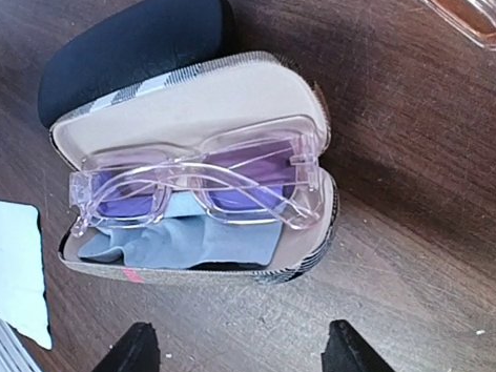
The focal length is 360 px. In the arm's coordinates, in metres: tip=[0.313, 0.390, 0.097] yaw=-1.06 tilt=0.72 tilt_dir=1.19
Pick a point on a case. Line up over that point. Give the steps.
Case: pixel (192, 103)
Spot straight below the gripper: (320, 278)
Error right in the picture ≈ -0.039 m
Error up in the picture ≈ 0.082 m
Picture right, in the arm's axes = (cos(yaw), sin(yaw)) = (cos(-1.06), sin(-1.06)) = (0.489, -0.872)
Picture up, in the arm's axes = (-sin(yaw), cos(yaw)) = (0.872, 0.489)
Move = error right * picture right + error up * picture up = -0.039 * (0.489, -0.872) + 0.082 * (0.872, 0.489) = (0.052, 0.074) m
Target = tip + move = (0.313, 0.390) + (0.052, 0.074) = (0.365, 0.464) m
Distance to move = sqrt(0.052^2 + 0.074^2) = 0.090 m
Lined up to begin with (within 0.02 m)? 0.090 >= 0.02, so no
